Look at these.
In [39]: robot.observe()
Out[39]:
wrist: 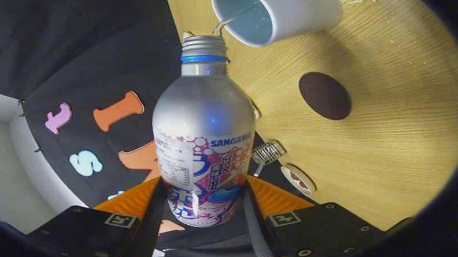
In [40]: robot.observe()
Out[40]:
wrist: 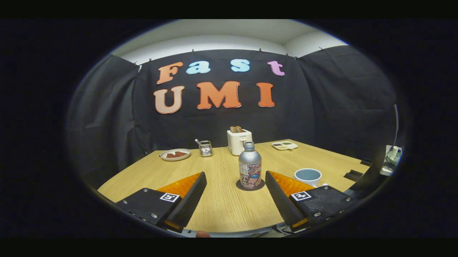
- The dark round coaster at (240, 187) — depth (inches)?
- 13.3 inches
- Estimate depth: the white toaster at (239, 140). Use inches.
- 25.0 inches
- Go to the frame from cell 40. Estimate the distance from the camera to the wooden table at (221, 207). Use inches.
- 9.7 inches
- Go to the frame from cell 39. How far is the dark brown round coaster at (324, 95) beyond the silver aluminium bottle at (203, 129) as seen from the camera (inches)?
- 4.4 inches
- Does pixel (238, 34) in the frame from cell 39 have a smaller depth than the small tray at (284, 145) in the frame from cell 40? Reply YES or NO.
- YES
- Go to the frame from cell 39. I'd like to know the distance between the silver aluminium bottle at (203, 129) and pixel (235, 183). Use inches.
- 2.1 inches
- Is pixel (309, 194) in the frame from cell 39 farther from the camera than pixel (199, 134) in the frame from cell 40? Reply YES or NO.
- NO
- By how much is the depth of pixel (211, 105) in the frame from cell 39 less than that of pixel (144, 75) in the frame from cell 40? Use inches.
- 26.2 inches
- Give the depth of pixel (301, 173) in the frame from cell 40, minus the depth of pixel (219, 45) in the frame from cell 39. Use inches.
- 6.9 inches
